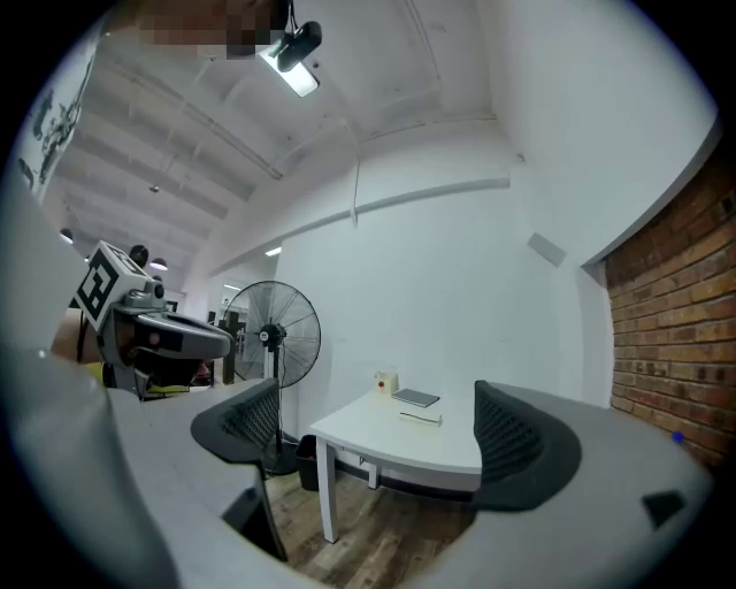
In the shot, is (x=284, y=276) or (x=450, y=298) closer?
(x=450, y=298)

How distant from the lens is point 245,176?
2.65 metres

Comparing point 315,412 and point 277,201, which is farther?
point 277,201

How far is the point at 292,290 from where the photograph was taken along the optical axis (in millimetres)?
1410

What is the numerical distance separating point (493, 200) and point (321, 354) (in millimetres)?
1886

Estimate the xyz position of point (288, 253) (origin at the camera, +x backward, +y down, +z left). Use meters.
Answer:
(-2.021, -0.515, 1.007)

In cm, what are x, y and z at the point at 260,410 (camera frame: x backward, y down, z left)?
(-6.2, 5.1, 4.8)

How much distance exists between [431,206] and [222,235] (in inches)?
189.71

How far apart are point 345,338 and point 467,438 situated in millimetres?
1053

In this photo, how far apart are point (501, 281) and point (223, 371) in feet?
12.76

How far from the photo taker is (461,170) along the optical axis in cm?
118.7

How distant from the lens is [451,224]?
119.5 centimetres

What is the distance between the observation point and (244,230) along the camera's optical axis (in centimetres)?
282.2

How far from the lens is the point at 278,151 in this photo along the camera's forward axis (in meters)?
2.20

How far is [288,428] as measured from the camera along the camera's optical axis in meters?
1.43

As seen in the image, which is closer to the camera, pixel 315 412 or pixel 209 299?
pixel 315 412

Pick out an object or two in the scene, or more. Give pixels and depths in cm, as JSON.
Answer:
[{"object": "table", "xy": [380, 443], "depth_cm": 49.2}, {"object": "grey case", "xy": [416, 399], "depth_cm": 84.6}]

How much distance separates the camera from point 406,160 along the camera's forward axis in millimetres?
1479
